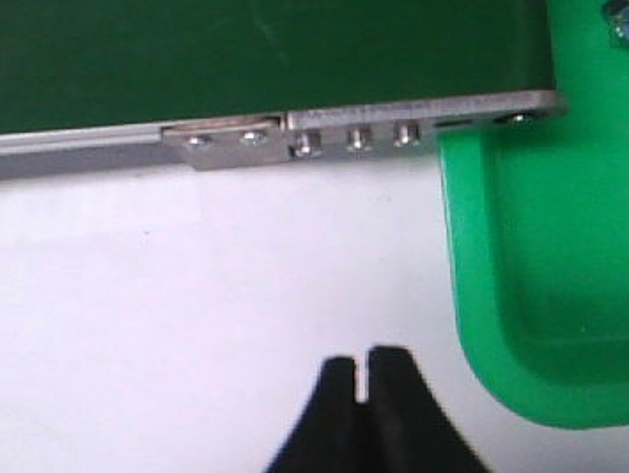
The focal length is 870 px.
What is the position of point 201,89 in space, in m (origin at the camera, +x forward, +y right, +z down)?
(0.237, -0.031, -0.040)

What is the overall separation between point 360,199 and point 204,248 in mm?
56

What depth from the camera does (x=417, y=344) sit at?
298mm

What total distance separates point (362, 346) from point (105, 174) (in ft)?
0.348

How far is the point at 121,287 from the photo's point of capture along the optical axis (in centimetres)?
30.0

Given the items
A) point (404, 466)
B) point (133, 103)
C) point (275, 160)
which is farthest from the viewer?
point (275, 160)

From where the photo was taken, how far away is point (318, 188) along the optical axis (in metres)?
0.303

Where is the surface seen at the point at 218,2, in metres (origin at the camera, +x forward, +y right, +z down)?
(0.239, -0.026, -0.064)

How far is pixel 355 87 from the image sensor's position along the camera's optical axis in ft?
0.779

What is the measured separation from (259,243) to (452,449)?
217mm

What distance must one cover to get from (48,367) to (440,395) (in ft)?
0.428

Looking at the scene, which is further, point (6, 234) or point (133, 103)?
point (6, 234)

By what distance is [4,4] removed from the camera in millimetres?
238

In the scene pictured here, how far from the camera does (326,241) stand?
11.85 inches

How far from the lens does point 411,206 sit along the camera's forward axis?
0.302 metres

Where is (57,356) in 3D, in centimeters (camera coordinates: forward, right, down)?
(29.8, -8.5, 3.9)

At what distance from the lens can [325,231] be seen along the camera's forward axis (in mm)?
301

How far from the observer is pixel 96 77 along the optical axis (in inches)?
9.34

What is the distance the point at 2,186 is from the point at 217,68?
0.350ft

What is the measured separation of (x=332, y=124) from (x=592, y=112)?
0.380ft

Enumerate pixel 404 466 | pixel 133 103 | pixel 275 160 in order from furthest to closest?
1. pixel 275 160
2. pixel 133 103
3. pixel 404 466

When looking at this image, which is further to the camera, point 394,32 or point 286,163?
point 286,163
